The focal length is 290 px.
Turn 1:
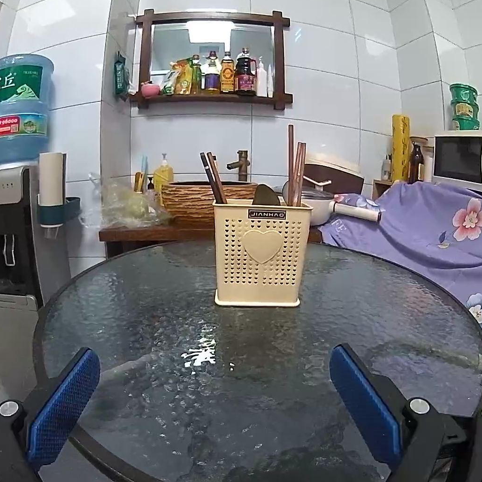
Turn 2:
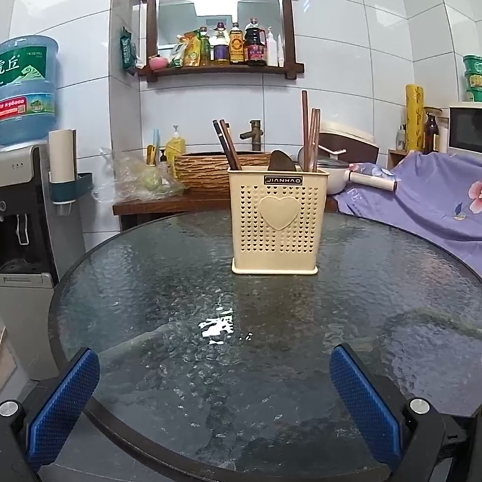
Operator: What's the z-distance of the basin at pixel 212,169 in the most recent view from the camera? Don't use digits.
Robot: ninety-four centimetres
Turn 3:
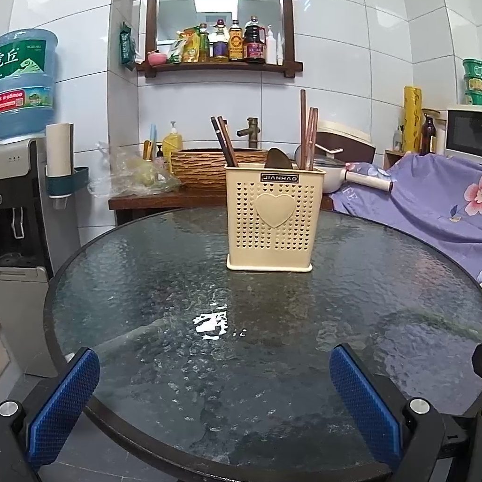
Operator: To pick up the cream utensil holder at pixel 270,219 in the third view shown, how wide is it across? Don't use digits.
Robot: thirteen centimetres
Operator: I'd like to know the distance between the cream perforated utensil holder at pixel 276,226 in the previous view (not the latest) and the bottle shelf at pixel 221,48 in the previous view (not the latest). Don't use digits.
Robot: one hundred ten centimetres
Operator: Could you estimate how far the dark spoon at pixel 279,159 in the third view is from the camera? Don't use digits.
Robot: forty centimetres
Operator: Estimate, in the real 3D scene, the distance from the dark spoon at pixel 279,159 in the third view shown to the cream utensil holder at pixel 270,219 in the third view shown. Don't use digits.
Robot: nine centimetres
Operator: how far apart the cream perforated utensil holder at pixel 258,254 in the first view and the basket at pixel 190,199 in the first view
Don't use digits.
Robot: sixty-three centimetres
